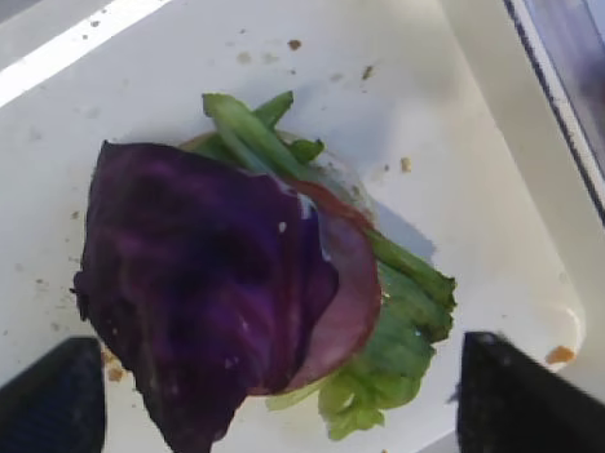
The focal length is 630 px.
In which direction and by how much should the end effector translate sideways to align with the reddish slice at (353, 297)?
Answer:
Right: 2.1 cm.
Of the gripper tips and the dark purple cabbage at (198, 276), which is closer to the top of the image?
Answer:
The dark purple cabbage at (198, 276).
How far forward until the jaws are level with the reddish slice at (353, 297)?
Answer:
~5.4 cm.
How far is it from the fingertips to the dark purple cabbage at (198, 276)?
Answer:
~5.2 cm.
